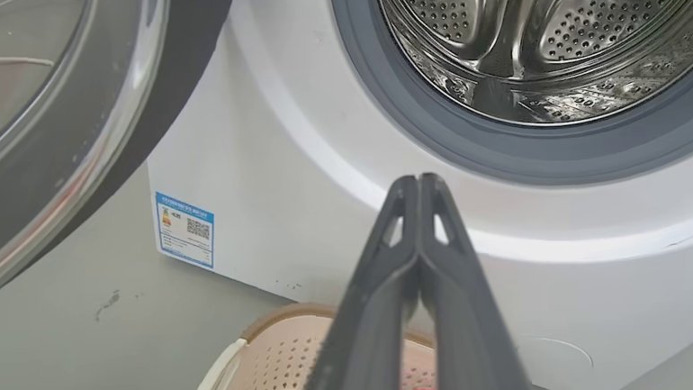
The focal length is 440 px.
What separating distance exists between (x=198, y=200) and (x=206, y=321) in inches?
6.60

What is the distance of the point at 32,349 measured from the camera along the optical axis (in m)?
0.541

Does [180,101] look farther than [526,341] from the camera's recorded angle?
No

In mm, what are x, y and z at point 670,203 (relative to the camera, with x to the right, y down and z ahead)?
(281, 9, 348)

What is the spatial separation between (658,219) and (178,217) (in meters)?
0.500

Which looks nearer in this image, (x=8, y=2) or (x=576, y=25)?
(x=8, y=2)

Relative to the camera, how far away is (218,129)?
43.1cm

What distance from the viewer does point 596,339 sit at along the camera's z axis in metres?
0.471

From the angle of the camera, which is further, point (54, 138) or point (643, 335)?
point (643, 335)

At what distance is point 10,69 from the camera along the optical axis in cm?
24.6

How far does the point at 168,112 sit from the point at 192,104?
0.103 meters

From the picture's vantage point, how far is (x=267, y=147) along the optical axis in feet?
1.399

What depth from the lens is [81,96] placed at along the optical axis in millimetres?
227

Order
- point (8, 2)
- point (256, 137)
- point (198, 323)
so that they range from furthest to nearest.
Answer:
point (198, 323) → point (256, 137) → point (8, 2)

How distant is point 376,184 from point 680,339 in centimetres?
36.7

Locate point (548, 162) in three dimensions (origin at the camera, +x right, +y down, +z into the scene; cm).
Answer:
(17.4, -2.7, 36.4)

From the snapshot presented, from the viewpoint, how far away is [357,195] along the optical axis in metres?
0.433

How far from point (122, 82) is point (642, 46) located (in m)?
0.689

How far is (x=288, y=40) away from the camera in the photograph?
367 mm

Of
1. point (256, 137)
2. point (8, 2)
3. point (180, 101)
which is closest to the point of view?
point (8, 2)

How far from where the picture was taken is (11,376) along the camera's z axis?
51.9cm

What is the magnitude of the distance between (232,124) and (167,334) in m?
0.291

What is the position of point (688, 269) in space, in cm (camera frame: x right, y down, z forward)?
(31.2, 7.1, 36.4)
